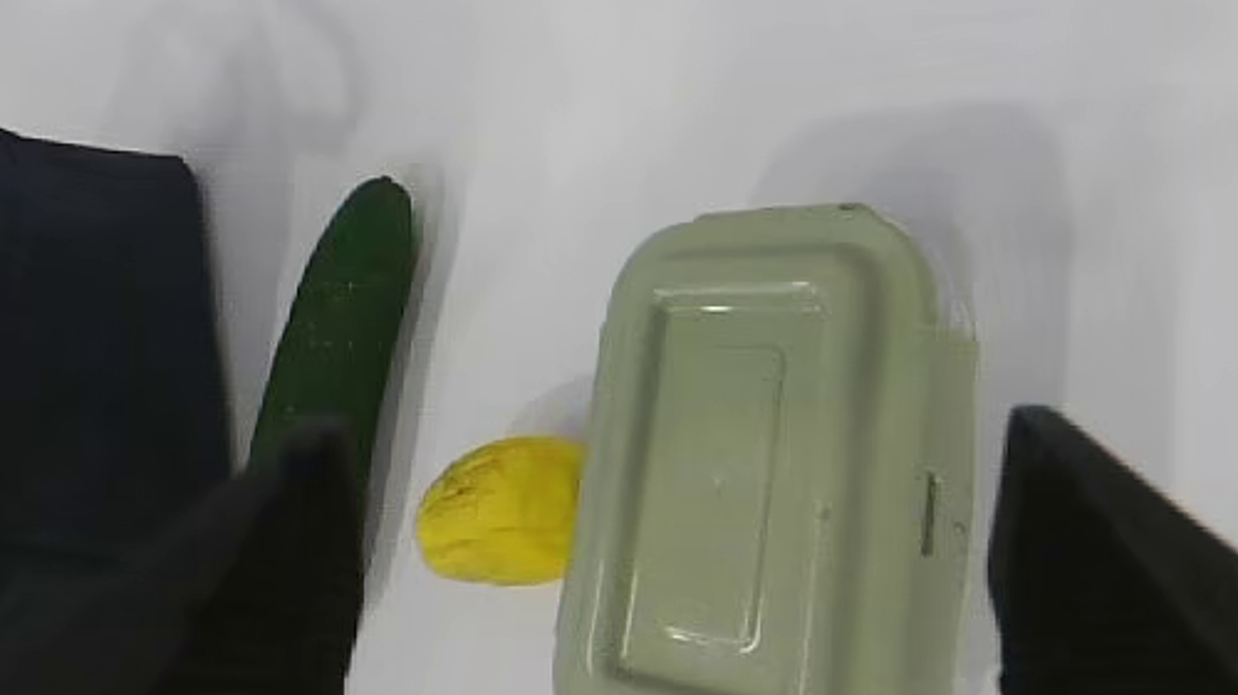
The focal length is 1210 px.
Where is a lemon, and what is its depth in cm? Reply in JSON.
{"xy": [493, 523], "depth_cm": 36.9}
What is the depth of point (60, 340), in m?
0.482
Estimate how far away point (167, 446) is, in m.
0.503
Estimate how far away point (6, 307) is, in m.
0.467
